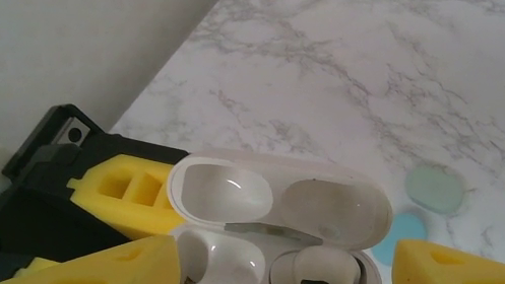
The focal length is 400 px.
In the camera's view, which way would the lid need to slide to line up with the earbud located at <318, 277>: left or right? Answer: right
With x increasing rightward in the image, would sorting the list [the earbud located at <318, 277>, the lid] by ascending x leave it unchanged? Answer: no
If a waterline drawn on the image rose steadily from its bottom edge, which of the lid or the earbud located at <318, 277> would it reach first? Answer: the earbud
